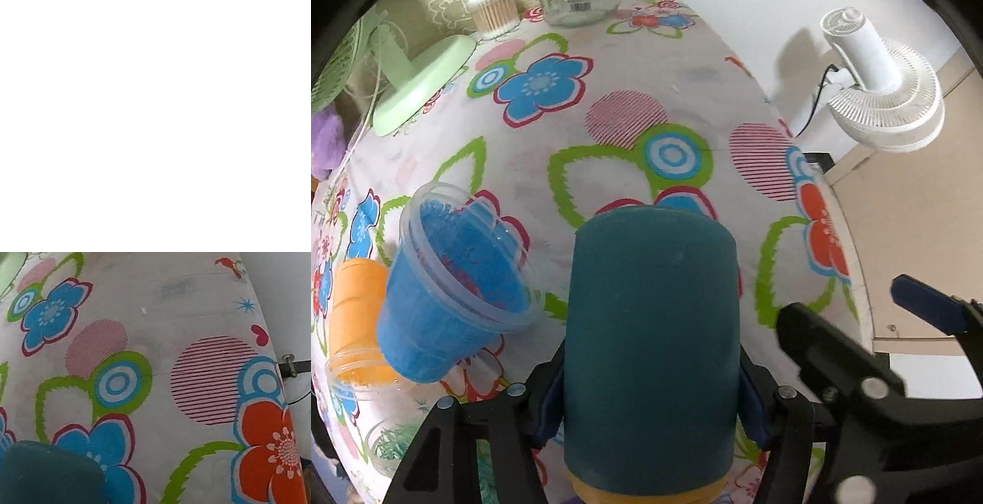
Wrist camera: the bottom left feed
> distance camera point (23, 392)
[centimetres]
23.1 cm.
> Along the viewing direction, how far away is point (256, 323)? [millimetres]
191 mm.
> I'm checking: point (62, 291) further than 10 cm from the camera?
Yes.
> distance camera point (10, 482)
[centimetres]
13.2 cm.
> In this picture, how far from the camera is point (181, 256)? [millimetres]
251 mm.
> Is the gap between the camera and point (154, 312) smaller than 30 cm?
Yes.
